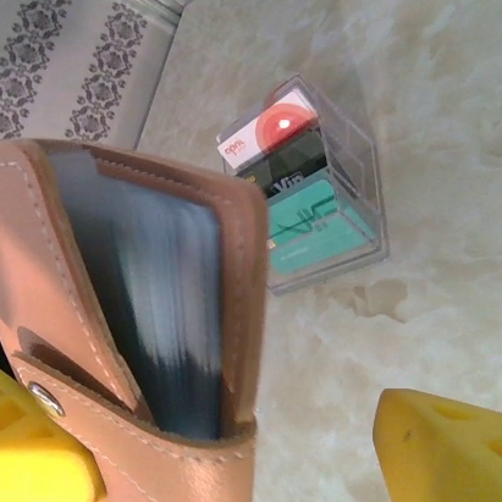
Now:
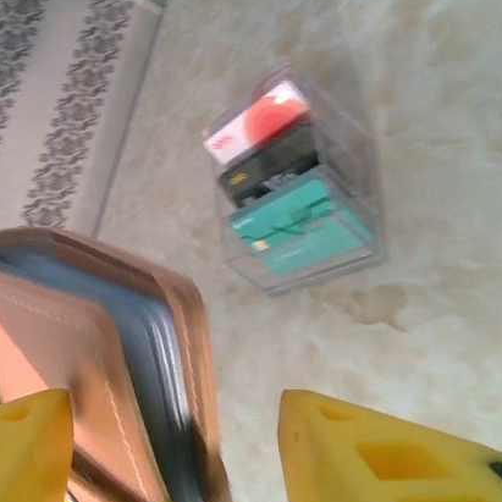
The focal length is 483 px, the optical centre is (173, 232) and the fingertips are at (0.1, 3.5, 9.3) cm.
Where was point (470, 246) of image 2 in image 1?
[466, 241]
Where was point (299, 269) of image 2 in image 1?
[305, 266]
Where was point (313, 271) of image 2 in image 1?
[318, 269]
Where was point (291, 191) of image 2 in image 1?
[298, 191]
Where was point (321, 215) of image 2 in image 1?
[327, 214]
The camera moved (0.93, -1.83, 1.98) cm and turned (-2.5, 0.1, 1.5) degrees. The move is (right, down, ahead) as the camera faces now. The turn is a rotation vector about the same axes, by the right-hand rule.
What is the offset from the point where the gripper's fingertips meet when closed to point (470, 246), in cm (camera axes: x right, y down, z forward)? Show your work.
Same point in image 1: (466, 241)
Lens distortion: small
With the camera's turn undone = (466, 241) rotated by (2.5, -0.1, -1.5) degrees = (465, 212)
Disparity in y = 212 − 246 = -34 px
Pixels from centre = 212 − 232 = -20 px
Depth = (focal length × move down − pixels from centre × move ahead) / disparity = (483 × (-1.83) − (-20) × 1.98) / (-34) = (-883.89 − (-39.6)) / (-34) = -844.29 / (-34) = 24.8 cm
Right of the camera ≈ 15.5 cm
Down from the camera ≈ 0.7 cm
From the fingertips = (right, down, depth) − fingertips = (15.5, 0.7, 24.8) − (0.1, 3.5, 9.3) = (15.4, -2.8, 15.5) cm
Would the fingertips close on that exact spot? no
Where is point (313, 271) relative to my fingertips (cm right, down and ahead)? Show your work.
Same point in image 1: (318, 269)
Lens distortion: small
With the camera's turn undone = (318, 269) rotated by (2.5, -0.1, -1.5) degrees = (317, 244)
Disparity in y = 244 − 271 = -27 px
Pixels from centre = 244 − 232 = 12 px
Depth = (focal length × move down − pixels from centre × move ahead) / disparity = (483 × (-1.83) − 12 × 1.98) / (-27) = (-883.89 − 23.76) / (-27) = -907.65 / (-27) = 33.6 cm
Right of the camera = (x − centre x) × depth / focal length = (313 − 173) × 33.6 / 483 = 9.7 cm
Down from the camera = (y − centre y) × depth / focal length = (271 − 232) × 33.6 / 483 = 2.7 cm
From the fingertips = (right, down, depth) − fingertips = (9.7, 2.7, 33.6) − (0.1, 3.5, 9.3) = (9.6, -0.8, 24.3) cm
Would the fingertips close on that exact spot? no
